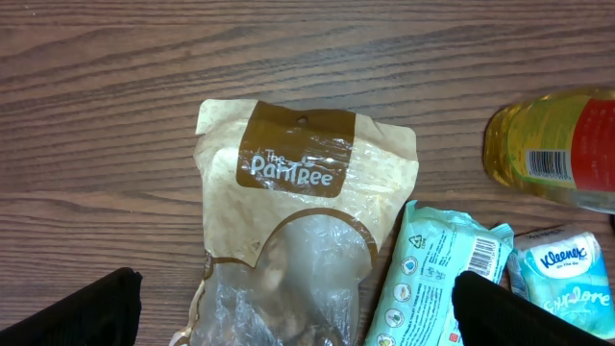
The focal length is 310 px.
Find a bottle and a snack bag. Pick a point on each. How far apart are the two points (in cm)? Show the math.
Bottle: at (552, 149), depth ≈ 16.2 cm
Snack bag: at (299, 192), depth ≈ 20.5 cm
Difference in the image plane ≈ 13.6 cm
Depth difference = 20.5 - 16.2 = 4.3 cm
Straight-line distance = sqrt(difference in the image plane^2 + depth difference^2) = sqrt(13.6^2 + 4.3^2) = 14.3 cm
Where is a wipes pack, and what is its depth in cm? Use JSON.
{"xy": [437, 279], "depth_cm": 21.2}
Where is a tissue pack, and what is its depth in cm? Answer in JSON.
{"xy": [563, 274], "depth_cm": 20.4}
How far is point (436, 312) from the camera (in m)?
0.211
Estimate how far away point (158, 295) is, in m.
0.238
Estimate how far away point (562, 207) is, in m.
0.228
